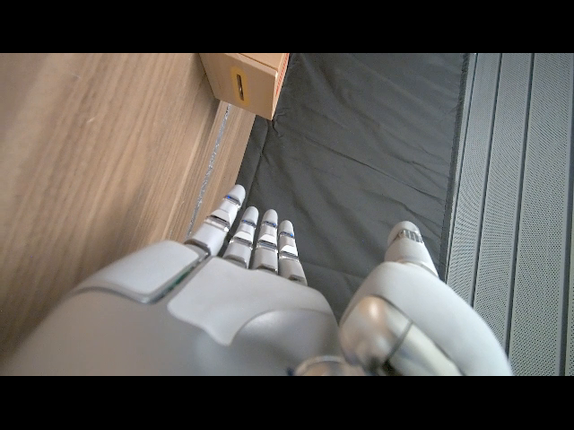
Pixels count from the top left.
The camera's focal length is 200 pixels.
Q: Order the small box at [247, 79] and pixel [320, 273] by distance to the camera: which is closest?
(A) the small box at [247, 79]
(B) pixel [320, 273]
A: (A)
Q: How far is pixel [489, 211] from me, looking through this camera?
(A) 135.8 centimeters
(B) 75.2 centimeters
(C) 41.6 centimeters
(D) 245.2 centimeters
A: (A)
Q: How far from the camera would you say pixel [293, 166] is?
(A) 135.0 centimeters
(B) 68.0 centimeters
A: (B)
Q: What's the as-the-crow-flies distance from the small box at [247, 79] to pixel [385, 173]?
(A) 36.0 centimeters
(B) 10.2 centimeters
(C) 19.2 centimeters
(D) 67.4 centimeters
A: (D)
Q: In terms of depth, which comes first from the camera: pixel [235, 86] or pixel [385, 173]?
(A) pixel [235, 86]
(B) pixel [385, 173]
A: (A)
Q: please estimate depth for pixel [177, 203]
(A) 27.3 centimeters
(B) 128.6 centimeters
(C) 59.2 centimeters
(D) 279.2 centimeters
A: (A)
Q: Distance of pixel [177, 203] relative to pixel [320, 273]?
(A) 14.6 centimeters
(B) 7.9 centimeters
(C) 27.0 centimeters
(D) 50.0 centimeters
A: (D)
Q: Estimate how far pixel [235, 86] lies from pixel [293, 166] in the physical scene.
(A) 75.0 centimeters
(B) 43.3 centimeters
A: (B)
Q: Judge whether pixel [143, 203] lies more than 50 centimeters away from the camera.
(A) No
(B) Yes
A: (A)
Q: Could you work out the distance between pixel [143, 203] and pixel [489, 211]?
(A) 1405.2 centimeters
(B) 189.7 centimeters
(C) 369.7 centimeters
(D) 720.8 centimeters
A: (B)
